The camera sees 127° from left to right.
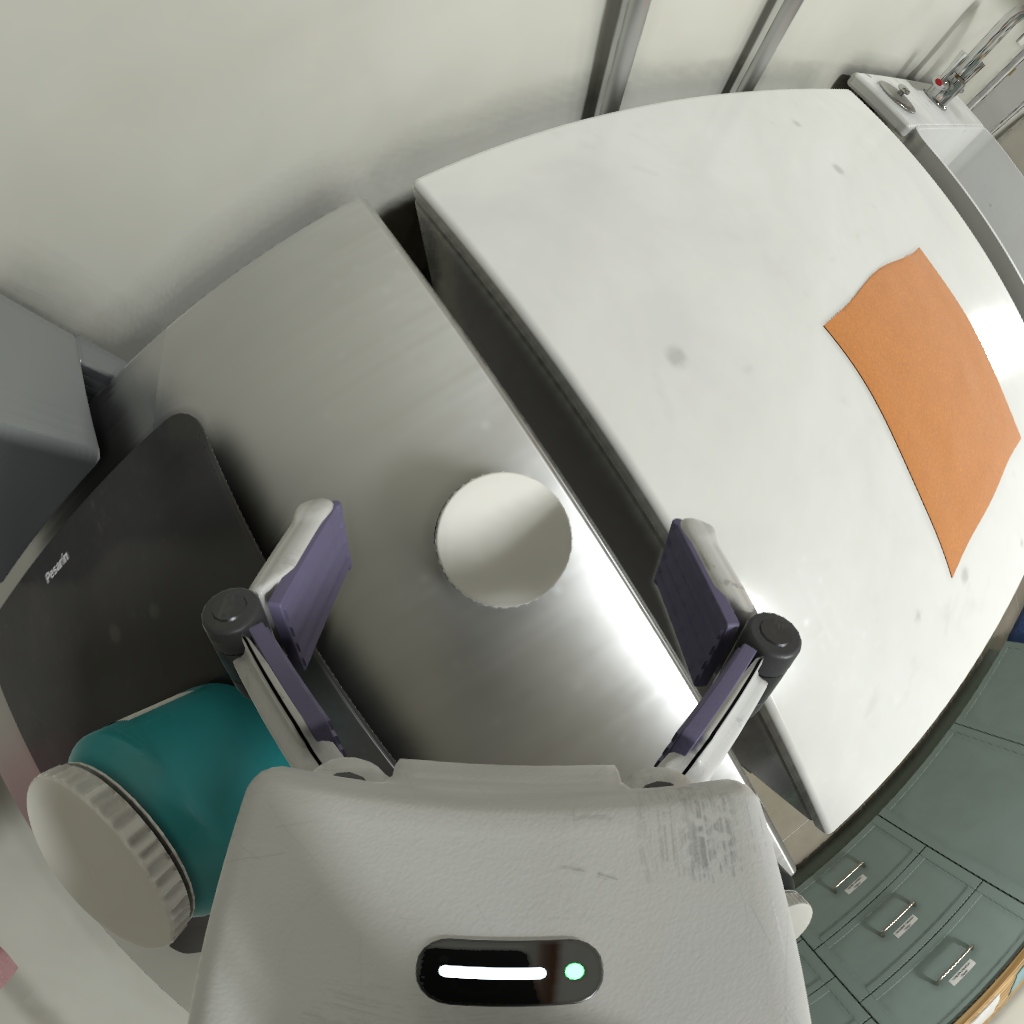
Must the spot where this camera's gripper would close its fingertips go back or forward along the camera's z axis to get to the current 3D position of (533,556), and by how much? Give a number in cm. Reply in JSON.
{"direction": "forward", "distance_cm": 3.4}

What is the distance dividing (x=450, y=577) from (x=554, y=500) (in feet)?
0.16

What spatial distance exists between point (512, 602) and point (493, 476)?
0.155 feet

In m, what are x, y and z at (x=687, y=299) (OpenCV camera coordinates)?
(0.106, -0.129, 0.246)

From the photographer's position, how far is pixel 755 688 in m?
0.09

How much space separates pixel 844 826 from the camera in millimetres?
1042

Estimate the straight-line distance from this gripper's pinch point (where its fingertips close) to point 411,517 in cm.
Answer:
10.5

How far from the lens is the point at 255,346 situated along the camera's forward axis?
0.23 m

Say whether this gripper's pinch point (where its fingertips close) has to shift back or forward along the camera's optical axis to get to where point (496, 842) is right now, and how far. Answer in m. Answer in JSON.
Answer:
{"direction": "back", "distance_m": 0.093}

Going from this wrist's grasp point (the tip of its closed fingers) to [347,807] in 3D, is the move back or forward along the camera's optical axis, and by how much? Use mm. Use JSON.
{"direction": "back", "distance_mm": 91}

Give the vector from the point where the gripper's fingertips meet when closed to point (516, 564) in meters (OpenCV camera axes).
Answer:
(0.003, 0.011, 0.033)

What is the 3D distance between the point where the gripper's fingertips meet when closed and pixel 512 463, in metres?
0.10

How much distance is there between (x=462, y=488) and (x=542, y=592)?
0.05 m

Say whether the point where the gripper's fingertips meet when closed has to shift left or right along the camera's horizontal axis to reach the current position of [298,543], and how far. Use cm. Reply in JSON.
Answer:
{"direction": "left", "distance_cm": 5.2}

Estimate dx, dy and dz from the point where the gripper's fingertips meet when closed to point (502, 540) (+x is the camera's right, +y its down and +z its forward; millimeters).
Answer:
(-2, 2, 34)

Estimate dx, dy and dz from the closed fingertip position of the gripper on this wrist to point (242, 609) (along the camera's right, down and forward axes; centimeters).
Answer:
(-5.6, 1.2, -5.0)

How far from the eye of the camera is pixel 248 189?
213 millimetres

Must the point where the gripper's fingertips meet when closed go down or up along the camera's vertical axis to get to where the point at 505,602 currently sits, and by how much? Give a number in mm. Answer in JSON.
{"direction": "down", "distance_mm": 25}

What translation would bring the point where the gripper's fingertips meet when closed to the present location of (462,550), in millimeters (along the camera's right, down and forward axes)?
(-16, 5, 33)

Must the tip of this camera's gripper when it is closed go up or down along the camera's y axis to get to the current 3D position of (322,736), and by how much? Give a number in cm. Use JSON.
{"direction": "down", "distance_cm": 3.1}
